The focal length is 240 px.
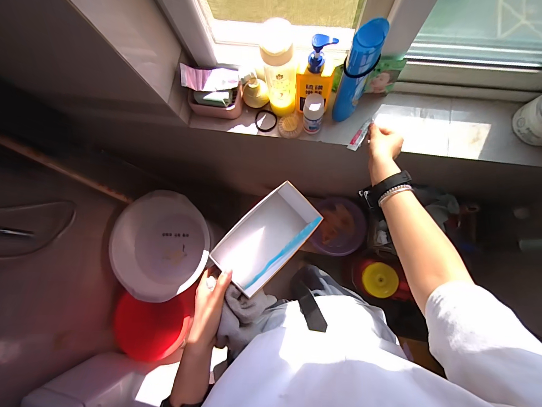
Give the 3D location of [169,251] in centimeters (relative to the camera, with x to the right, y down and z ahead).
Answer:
(-45.7, 21.8, 110.0)

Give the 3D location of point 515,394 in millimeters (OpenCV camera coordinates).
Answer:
(168, 131, 168)

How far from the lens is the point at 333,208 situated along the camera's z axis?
1.118 m

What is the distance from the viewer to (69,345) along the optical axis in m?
0.928

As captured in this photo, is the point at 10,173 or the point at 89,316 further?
the point at 89,316

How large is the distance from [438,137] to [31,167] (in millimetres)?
1123

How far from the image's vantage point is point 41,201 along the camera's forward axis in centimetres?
78.1

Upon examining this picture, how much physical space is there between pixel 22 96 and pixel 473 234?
132.1 cm

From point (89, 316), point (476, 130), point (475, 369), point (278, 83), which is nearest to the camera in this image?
point (475, 369)

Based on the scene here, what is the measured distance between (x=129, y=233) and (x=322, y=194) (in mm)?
851

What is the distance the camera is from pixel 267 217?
469 mm

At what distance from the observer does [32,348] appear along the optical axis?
81.0 cm

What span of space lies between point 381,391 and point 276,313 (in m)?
0.269

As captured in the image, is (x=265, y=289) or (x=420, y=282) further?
(x=265, y=289)

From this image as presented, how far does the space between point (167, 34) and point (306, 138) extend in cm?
35.4

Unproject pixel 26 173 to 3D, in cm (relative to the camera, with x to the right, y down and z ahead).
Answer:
(-73.7, -8.9, 73.3)

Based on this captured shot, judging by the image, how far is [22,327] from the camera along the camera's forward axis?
77.4 centimetres

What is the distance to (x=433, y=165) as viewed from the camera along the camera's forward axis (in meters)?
0.820

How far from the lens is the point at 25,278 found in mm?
747

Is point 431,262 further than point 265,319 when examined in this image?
No

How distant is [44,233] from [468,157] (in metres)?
1.202

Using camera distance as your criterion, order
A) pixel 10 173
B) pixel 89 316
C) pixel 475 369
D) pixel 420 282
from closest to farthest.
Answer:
pixel 475 369
pixel 420 282
pixel 10 173
pixel 89 316

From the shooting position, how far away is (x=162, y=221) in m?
1.064
